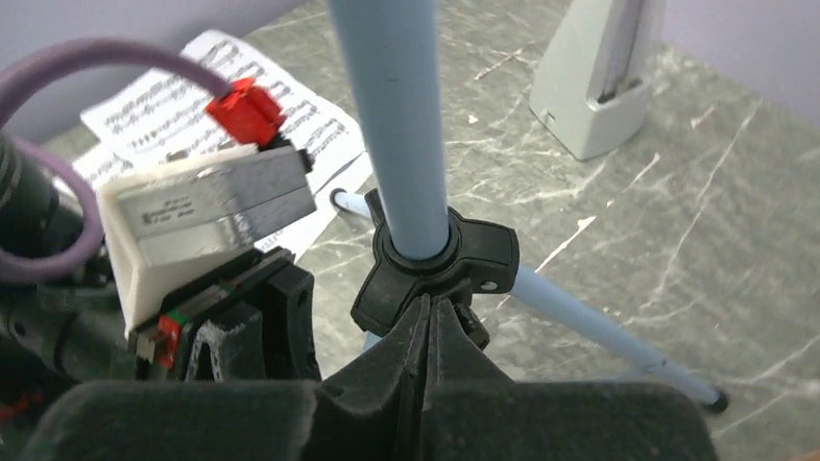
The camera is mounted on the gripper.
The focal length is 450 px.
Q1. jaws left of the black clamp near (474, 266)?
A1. Yes.

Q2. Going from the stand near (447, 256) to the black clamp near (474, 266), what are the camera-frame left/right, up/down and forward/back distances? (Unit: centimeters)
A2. Right by 1.0 cm, down by 0.4 cm, forward by 0.4 cm.

